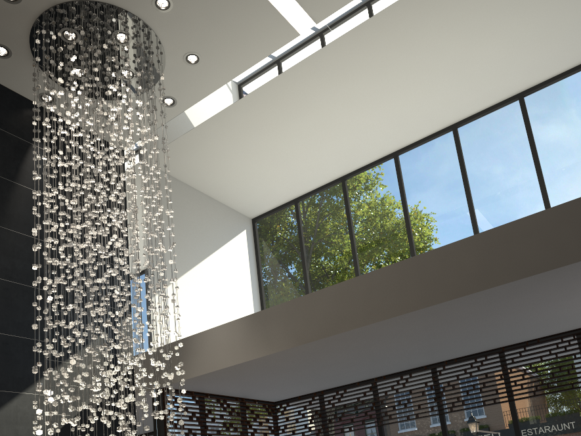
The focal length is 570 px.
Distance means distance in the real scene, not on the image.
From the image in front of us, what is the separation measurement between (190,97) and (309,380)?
12.0 ft

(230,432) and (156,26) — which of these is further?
(230,432)

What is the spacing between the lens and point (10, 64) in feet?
21.0

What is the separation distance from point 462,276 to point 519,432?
2.61 meters

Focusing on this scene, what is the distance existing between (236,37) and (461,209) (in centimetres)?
345

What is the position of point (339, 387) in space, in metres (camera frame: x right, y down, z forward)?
(0.69, 2.34, 7.68)

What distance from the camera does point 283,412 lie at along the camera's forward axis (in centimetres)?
806

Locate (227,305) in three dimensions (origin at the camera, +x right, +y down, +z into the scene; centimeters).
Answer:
(-93, 126, 833)

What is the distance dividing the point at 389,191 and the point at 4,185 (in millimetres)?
4884

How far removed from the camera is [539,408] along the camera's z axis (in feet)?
20.1

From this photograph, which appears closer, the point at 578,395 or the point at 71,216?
the point at 578,395

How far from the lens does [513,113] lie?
7674 mm

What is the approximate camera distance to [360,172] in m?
8.77

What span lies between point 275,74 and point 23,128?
9.22ft

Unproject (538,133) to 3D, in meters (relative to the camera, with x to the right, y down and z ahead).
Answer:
(3.05, -1.00, 7.38)

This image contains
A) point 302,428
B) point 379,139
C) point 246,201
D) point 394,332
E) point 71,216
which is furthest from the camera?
point 246,201

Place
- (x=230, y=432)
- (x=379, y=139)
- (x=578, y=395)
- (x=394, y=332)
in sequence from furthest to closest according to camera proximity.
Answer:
(x=379, y=139) → (x=230, y=432) → (x=578, y=395) → (x=394, y=332)

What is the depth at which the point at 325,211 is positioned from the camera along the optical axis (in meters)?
8.93

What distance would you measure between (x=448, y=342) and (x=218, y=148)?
13.1ft

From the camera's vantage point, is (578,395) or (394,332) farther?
(578,395)

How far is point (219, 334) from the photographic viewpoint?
6.23m

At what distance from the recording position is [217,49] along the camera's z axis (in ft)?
21.5

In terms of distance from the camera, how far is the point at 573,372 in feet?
19.9
